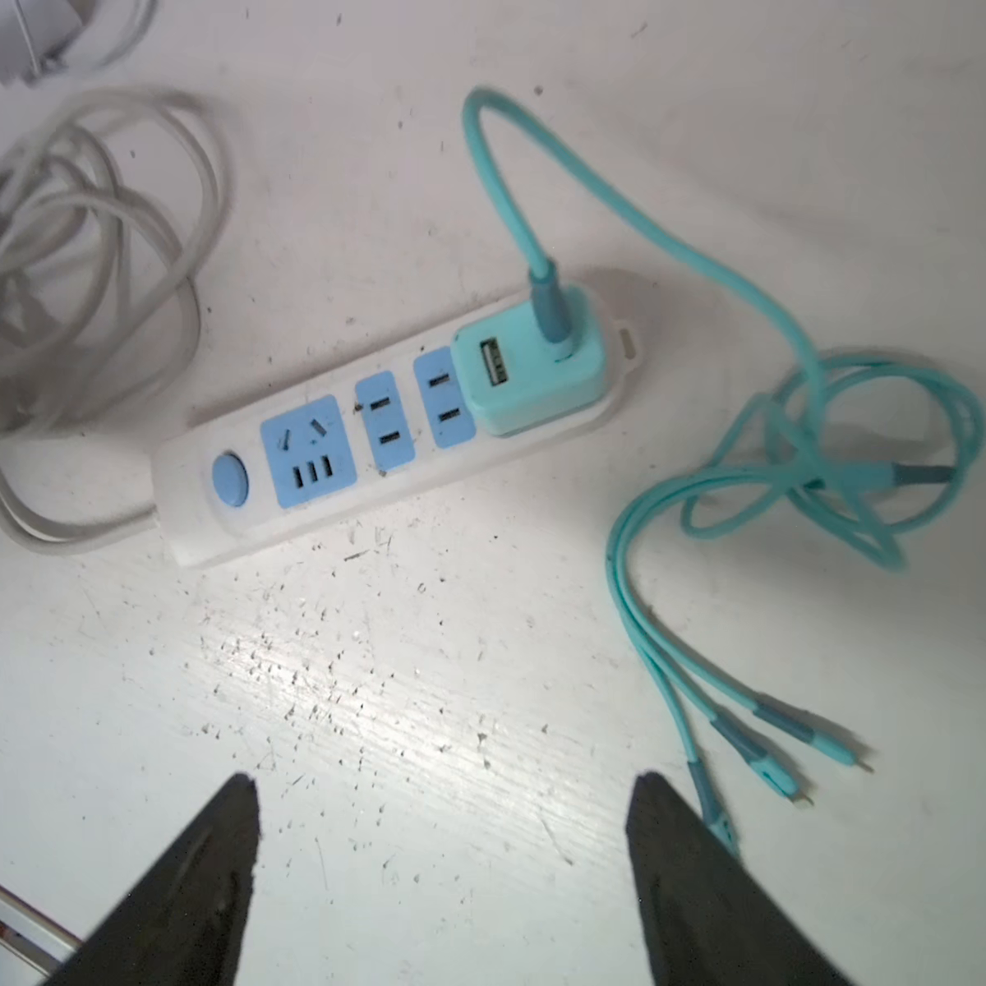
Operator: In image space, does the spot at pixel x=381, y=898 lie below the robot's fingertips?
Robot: yes
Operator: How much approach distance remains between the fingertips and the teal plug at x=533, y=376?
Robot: around 8.5 centimetres
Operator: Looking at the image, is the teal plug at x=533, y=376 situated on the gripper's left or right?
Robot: right
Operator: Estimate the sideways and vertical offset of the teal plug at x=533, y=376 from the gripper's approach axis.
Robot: 2.5 centimetres to the right / 4.4 centimetres up
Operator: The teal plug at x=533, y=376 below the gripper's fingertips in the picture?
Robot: no
